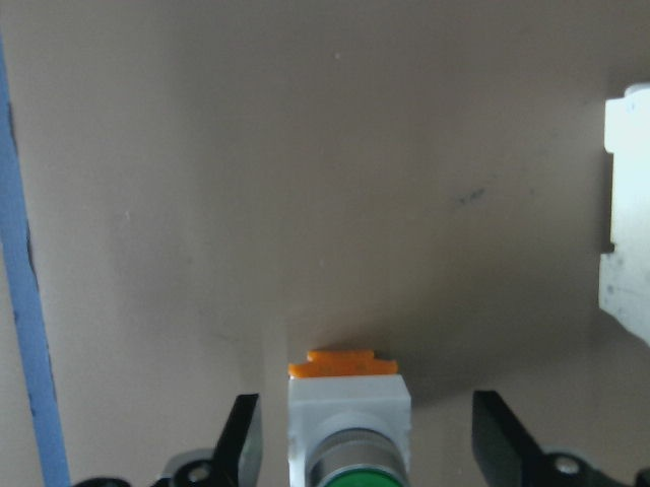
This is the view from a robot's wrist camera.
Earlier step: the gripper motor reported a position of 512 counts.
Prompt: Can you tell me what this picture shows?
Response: A white block with a round green top and orange pieces at one end sits between two black gripper fingers over a plain brownish-grey surface, with blue tape on the left and a white piece on the right.

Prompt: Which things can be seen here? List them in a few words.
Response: Green-topped white block, orange pieces, blue tape, white piece, gripper fingers

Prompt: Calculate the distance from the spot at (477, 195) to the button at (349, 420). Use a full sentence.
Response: The button at (349, 420) lies at a distance from the spot at (477, 195) of about 0.085 m.

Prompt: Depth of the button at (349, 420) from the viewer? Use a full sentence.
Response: The button at (349, 420) appears at a camera distance of 0.130 m.

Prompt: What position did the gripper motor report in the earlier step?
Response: 512 counts

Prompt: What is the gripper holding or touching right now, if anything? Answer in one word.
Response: Nothing

